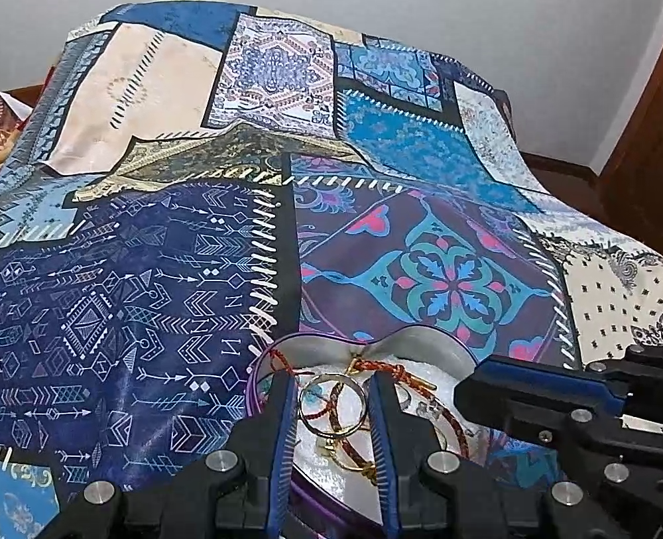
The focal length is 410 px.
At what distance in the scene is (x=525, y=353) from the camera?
0.754 ft

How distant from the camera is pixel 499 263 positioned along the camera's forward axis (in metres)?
0.263

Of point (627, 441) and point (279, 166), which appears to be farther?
point (279, 166)

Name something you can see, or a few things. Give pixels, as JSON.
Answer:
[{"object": "thin gold hoop", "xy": [331, 394]}]

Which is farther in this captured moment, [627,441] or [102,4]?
[102,4]

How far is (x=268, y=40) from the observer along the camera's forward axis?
1.923ft

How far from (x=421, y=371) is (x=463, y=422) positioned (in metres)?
0.031

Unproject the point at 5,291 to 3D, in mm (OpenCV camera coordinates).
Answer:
(-202, 12, 193)

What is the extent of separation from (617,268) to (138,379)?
39.8 cm

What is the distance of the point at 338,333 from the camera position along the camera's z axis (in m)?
0.202

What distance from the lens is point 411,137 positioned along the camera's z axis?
566 millimetres

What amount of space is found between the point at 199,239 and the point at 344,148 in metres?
0.217

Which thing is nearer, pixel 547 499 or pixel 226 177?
pixel 547 499

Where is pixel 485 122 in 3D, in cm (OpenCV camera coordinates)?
(27.8, -26.7, 66.7)

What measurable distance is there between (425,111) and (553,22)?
4.270 ft

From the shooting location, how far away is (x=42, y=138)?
345 mm

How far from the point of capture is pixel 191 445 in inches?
5.72

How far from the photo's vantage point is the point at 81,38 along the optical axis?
43.4 centimetres
